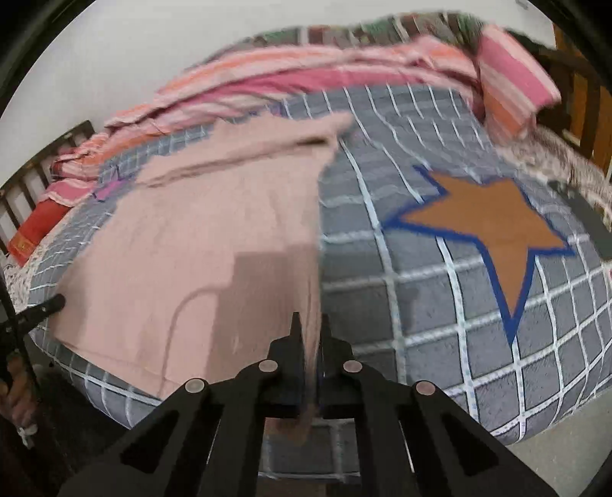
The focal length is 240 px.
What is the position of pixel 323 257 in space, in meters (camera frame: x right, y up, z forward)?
(0.008, 0.002, 0.149)

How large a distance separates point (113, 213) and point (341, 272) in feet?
1.28

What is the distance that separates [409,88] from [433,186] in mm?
331

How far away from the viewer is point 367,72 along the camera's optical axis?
366mm

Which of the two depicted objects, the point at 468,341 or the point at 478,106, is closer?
the point at 468,341

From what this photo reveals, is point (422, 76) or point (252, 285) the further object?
point (422, 76)

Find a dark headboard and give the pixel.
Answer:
(34, 176)

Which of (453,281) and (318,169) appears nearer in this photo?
(453,281)

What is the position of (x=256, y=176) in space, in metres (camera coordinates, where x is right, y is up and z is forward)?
(-0.059, 0.093, 0.245)

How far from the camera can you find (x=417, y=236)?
14.5cm

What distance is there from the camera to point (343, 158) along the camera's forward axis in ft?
0.80

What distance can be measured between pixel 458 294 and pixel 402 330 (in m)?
0.04

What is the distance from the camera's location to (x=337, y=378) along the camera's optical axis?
0.247ft

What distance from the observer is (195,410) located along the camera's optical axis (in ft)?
0.17

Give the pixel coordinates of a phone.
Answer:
(591, 226)

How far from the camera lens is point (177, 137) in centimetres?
45.1

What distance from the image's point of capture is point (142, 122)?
460 mm

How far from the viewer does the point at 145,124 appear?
462 millimetres

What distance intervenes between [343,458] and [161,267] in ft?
0.63
